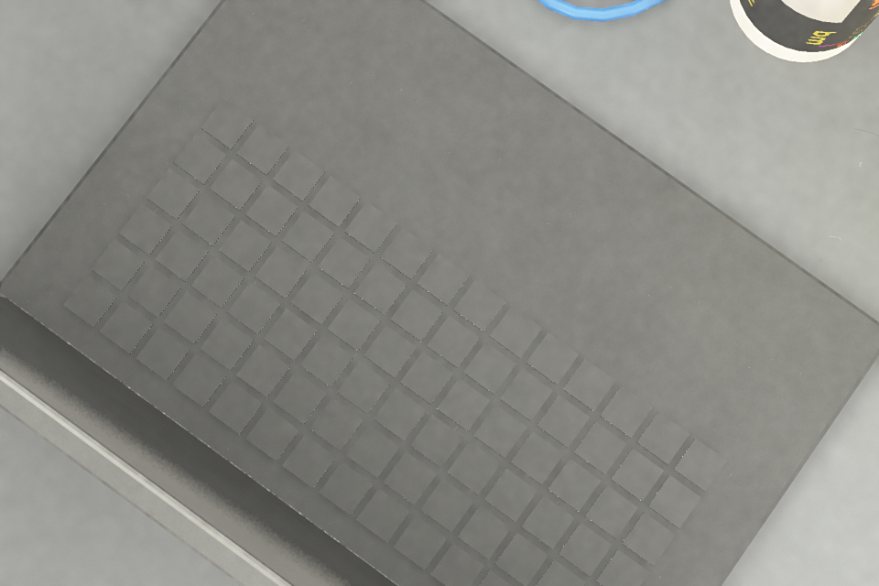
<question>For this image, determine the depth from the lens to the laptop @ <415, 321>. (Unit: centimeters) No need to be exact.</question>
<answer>74</answer>
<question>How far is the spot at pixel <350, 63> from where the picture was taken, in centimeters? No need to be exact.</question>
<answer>76</answer>
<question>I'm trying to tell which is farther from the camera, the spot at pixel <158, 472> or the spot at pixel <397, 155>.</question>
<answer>spot at pixel <397, 155></answer>
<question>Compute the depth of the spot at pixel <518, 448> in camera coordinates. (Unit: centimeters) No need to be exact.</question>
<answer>74</answer>
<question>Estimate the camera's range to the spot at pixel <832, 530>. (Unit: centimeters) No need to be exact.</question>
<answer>75</answer>
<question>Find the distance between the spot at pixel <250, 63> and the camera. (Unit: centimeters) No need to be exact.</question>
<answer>76</answer>
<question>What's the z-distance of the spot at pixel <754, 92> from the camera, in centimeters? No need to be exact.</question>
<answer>78</answer>
